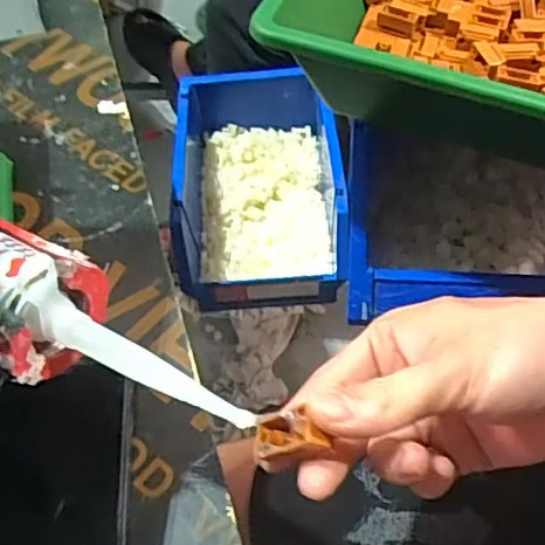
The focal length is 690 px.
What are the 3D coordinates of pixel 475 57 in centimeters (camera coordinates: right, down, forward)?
(15.7, -16.6, 52.6)

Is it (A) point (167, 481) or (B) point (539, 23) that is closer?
(A) point (167, 481)

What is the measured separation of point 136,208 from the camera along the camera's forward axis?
508 mm

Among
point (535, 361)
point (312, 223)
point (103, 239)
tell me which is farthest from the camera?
point (312, 223)

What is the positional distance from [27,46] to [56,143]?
0.136 metres

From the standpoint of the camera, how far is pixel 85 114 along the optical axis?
0.577 m

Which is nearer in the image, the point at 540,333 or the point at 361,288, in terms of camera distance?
the point at 540,333

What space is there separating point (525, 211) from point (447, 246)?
80 mm

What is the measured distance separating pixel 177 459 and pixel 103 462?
0.098 m

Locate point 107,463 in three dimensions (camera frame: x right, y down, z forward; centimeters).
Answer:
(-11.2, 13.0, 48.0)

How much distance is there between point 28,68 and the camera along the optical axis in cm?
61.0

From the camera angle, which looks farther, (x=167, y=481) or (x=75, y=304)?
(x=167, y=481)

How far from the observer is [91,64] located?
612 millimetres

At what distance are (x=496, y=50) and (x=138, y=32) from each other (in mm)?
1041

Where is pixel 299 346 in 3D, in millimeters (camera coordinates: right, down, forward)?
(49, 131, 1231)

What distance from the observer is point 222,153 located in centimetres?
72.5

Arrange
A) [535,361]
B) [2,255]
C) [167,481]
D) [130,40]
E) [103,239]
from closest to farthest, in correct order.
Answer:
[535,361], [2,255], [167,481], [103,239], [130,40]

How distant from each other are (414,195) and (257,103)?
20.6cm

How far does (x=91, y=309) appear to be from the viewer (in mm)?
333

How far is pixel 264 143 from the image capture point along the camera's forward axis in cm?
73.4

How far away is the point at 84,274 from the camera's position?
1.052 ft

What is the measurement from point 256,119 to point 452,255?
0.894 ft

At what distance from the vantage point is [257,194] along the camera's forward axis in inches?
27.62
